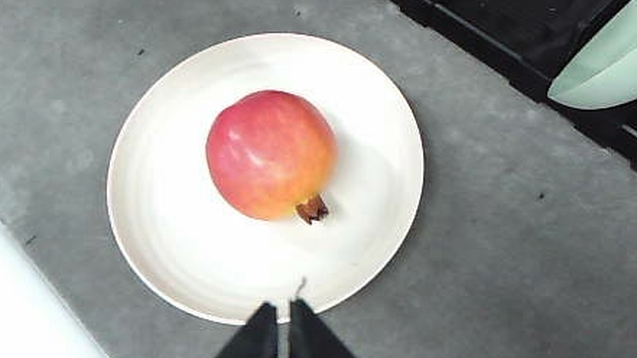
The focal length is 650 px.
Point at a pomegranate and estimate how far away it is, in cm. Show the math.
Pixel: (270, 147)
Endpoints: (265, 219), (276, 91)
Size in the image = √((276 − 265)² + (219 − 91)²) = 128 px
Physical size ≈ 7.7 cm
Distance from the camera = focal length × physical size ÷ size in the image = 650 × 7.7 ÷ 128 = 39.1 cm
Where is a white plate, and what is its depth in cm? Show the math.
Pixel: (215, 262)
Endpoints: (109, 178), (422, 178)
Size in the image = 422 − 109 = 313 px
Physical size ≈ 20.0 cm
Distance from the camera = focal length × physical size ÷ size in the image = 650 × 20.0 ÷ 313 = 41.5 cm
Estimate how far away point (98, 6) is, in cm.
52.1
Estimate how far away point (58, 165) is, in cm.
46.3
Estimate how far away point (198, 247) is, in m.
0.415
